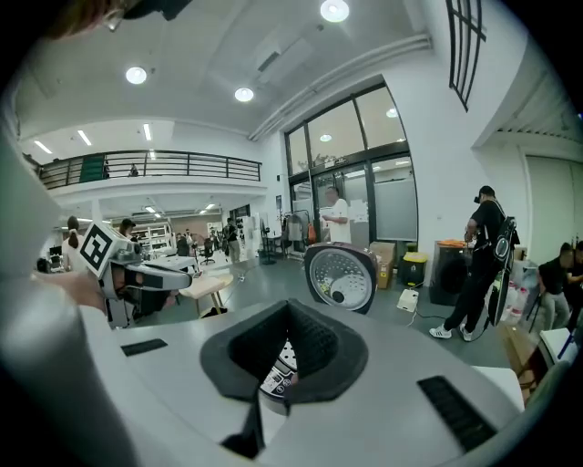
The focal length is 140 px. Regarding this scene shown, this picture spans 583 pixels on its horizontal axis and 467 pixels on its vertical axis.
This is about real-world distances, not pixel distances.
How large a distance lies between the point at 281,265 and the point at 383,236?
2741mm

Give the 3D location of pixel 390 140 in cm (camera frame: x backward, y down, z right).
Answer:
(-221.6, -193.2, 216.2)

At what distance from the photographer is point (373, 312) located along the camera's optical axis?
5.017ft

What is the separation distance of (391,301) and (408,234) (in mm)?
1488

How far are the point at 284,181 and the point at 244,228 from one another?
7.829 ft

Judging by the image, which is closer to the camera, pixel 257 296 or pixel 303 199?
pixel 257 296

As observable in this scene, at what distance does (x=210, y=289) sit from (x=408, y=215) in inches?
133.97

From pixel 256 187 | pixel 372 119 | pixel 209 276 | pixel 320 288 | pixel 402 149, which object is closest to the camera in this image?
pixel 320 288

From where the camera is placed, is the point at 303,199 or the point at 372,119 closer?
the point at 372,119

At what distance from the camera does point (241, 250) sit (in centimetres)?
534.8

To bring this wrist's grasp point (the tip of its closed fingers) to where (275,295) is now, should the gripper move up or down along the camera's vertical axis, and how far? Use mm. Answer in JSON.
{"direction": "down", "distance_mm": 1113}

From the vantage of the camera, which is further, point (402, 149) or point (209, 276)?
point (402, 149)

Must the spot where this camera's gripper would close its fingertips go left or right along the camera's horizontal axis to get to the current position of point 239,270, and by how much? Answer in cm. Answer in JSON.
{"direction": "left", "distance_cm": 142.4}

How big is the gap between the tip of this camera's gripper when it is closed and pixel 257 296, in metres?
2.54

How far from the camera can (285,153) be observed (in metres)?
4.36

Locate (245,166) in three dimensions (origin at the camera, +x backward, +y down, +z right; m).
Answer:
(-4.623, -2.340, -1.573)

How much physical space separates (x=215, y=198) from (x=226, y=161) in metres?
1.59

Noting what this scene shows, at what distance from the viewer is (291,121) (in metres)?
3.70

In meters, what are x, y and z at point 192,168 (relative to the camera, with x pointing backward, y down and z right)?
(-3.407, -1.863, -2.863)

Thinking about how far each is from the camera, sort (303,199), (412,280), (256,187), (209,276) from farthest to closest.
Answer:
(256,187) > (303,199) > (412,280) > (209,276)

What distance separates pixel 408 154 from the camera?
2.03 m

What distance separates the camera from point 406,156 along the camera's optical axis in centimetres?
207.7

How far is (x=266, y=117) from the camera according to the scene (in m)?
4.02

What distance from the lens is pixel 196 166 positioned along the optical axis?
3479 mm

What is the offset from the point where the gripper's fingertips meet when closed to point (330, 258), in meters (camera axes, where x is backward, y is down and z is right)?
(-0.338, 0.040, 0.145)

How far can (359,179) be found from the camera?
2908 millimetres

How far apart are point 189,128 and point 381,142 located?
535.5cm
